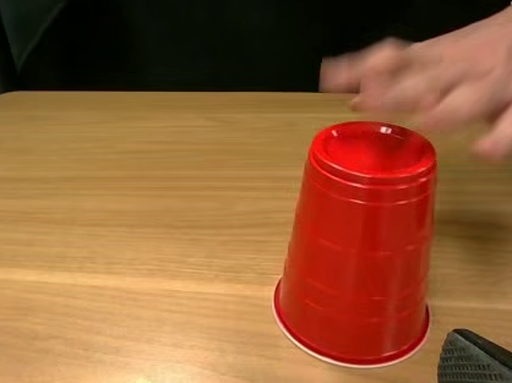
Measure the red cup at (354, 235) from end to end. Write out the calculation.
True size ≈ 13.5 cm
Edges: (349, 364), (360, 121)
Size in the image = √((360 − 349)² + (364 − 121)²) = 243 px
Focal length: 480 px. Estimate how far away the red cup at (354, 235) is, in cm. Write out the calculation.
Distance from the camera = focal length × true size / size in the image = 480 × 13.5 / 243 = 26.7 cm
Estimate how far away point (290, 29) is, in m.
0.61
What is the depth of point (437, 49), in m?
0.27
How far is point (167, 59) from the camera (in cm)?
65.8
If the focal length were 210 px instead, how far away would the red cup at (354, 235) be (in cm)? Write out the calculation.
Distance from the camera = focal length × true size / size in the image = 210 × 13.5 / 243 = 11.7 cm
